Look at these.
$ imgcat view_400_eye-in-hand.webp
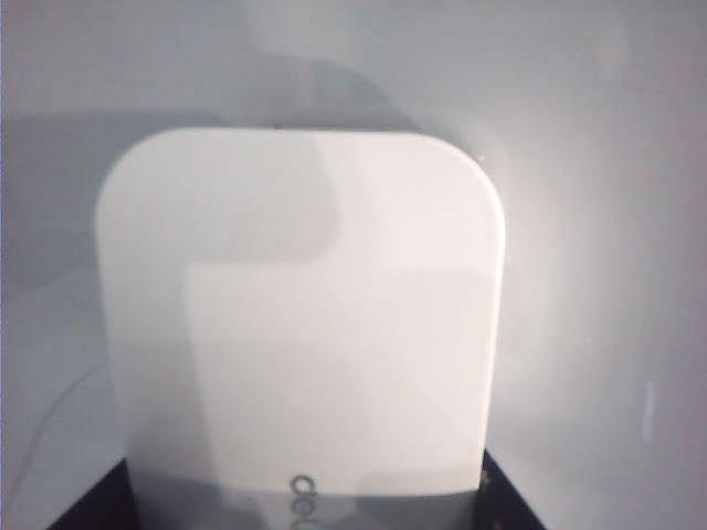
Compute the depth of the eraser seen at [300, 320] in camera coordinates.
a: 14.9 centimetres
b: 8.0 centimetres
b
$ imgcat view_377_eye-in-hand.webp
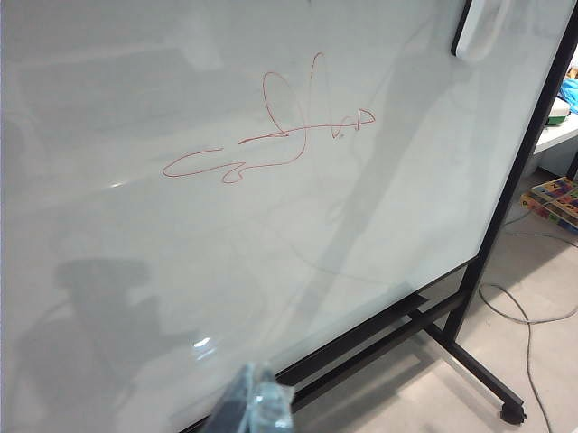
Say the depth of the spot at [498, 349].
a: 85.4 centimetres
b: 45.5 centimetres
a
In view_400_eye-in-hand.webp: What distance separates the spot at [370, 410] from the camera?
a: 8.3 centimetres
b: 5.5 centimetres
a
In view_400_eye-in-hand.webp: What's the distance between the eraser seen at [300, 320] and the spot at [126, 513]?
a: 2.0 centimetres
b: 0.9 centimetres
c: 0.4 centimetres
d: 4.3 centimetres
d
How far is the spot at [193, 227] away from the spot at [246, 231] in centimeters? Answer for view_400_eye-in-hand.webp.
0.8 centimetres
